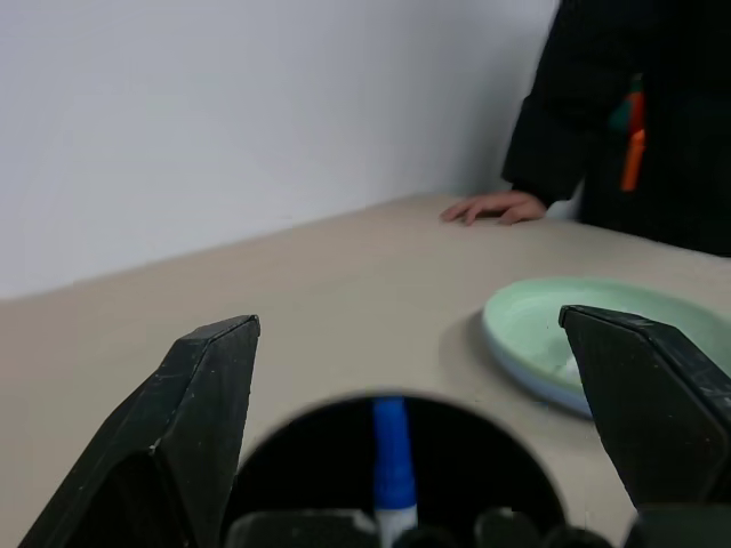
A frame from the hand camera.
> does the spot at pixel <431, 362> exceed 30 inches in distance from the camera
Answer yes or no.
no
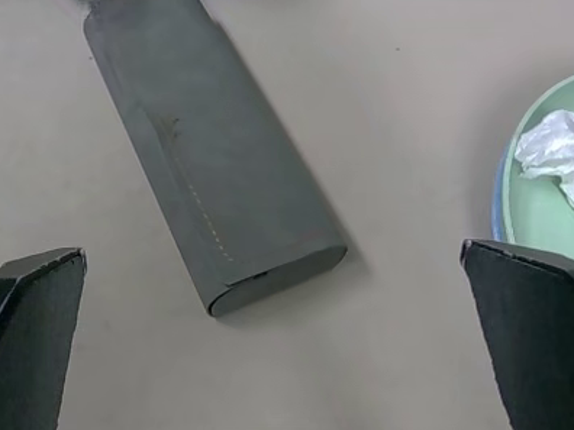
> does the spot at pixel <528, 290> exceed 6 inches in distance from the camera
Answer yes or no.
no
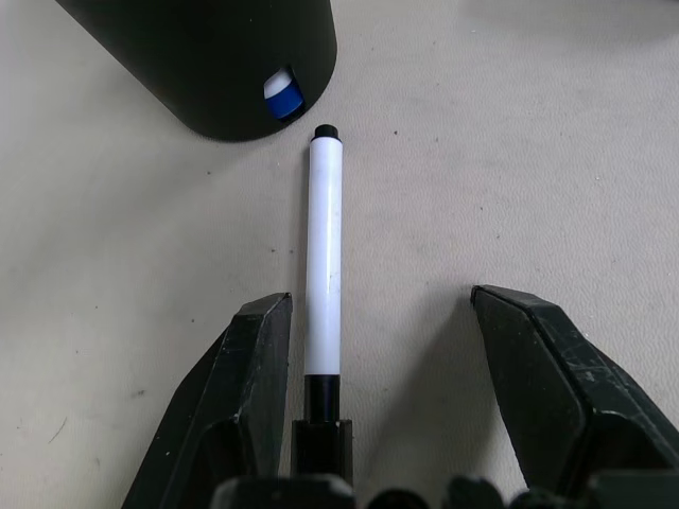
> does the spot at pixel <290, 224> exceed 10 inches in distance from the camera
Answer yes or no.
no
